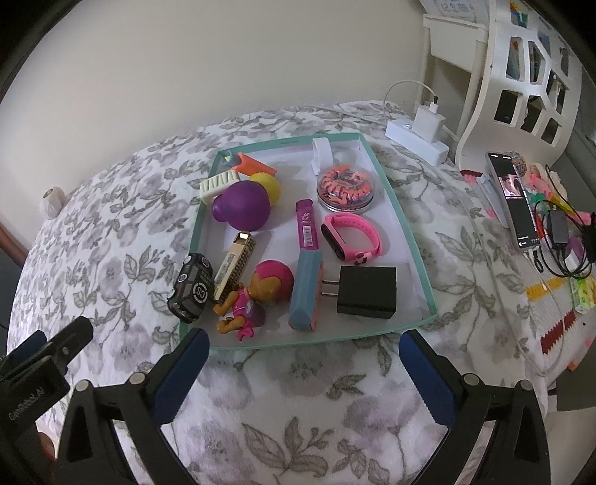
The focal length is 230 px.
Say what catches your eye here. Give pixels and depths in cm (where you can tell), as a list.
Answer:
- plugged charger (430, 121): 27.1 cm
- teal-rimmed tray (406, 228): 21.8 cm
- black charger plug (367, 292): 18.7 cm
- phone (516, 200)
- pink wristband (350, 236): 24.9 cm
- purple ball toy (242, 207): 22.6 cm

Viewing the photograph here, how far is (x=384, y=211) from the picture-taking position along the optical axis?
0.262 meters

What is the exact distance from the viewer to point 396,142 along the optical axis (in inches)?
13.66

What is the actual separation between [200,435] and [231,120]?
22.72 inches

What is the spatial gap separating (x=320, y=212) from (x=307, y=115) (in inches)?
11.45

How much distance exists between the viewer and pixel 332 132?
0.371 meters

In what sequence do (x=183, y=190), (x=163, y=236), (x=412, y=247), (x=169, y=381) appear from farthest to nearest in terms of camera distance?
(x=183, y=190)
(x=163, y=236)
(x=412, y=247)
(x=169, y=381)

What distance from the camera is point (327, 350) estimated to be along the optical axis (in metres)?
0.194

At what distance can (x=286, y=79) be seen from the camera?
40.8 cm

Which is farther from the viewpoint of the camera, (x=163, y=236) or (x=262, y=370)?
(x=163, y=236)

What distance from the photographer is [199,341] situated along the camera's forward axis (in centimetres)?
9.2

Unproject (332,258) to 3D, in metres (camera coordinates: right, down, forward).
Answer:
(0.032, -0.004, 0.237)

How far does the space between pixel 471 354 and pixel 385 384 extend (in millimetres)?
99

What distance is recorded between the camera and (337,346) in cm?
19.5

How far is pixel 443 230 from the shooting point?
24.7 cm

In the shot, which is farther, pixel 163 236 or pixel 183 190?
pixel 183 190

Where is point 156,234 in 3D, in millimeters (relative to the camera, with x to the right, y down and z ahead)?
(-215, -42, 287)

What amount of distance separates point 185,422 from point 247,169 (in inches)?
11.23
